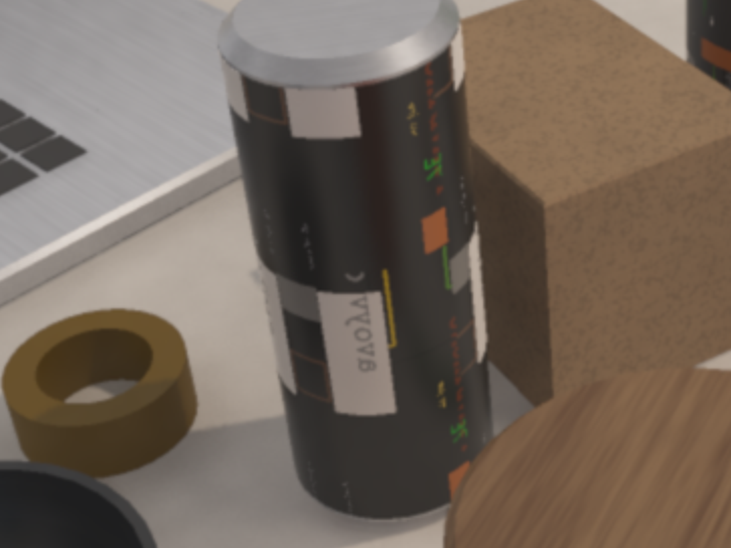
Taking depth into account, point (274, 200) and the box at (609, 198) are 91 millimetres apart.
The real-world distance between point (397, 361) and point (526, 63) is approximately 111 millimetres.
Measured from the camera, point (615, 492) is 248 millimetres away.
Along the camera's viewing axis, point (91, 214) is 528 millimetres out.
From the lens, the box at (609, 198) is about 405 millimetres away.
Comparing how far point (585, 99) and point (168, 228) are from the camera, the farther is point (168, 228).
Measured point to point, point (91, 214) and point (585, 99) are 175 millimetres apart.
